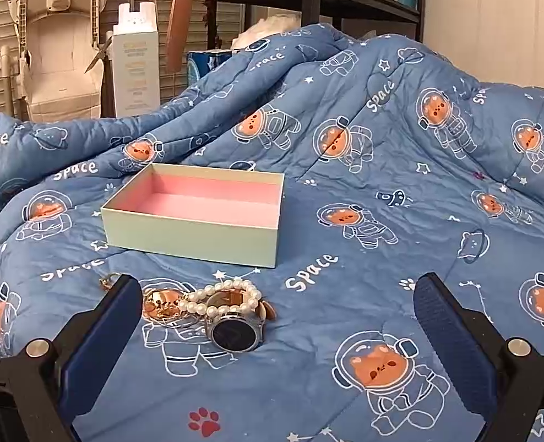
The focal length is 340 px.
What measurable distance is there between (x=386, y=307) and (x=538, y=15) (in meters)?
1.37

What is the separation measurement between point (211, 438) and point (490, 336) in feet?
0.60

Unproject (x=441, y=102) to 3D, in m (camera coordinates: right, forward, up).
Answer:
(0.298, 0.513, 0.201)

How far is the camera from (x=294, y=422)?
7.96 inches

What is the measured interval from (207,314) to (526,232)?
1.535 feet

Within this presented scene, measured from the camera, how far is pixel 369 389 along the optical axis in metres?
0.23

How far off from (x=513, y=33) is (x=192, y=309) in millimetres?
1474

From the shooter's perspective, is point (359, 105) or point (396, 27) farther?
point (396, 27)

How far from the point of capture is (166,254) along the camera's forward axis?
362 millimetres

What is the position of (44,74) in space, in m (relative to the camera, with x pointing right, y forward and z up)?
(-1.005, 1.130, 0.604)

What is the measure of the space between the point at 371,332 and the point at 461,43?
1.40 metres

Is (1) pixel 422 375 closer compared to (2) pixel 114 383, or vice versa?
(2) pixel 114 383

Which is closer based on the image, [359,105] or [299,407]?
[299,407]

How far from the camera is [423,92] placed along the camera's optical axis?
0.52 metres

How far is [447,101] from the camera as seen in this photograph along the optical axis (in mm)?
512

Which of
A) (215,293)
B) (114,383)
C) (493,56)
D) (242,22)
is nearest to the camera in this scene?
(114,383)

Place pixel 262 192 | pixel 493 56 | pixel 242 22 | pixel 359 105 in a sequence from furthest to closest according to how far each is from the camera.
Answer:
pixel 242 22
pixel 493 56
pixel 359 105
pixel 262 192

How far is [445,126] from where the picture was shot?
0.52 metres

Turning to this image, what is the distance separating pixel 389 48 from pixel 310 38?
0.21 m

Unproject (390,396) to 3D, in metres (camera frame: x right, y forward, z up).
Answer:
(0.087, 0.221, -0.135)

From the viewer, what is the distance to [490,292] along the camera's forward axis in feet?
1.03

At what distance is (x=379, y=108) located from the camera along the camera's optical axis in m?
0.54

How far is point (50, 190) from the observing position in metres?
0.41
